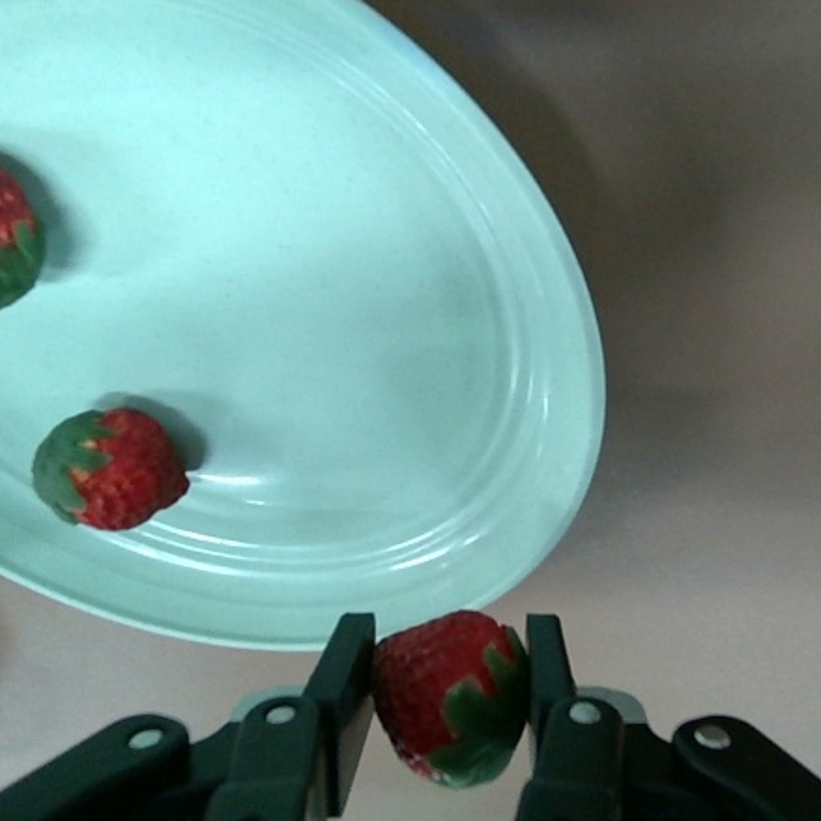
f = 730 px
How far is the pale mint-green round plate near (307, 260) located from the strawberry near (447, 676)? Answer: 9.2 cm
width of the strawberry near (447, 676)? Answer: 2.9 cm
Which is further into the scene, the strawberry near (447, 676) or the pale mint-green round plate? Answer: The pale mint-green round plate
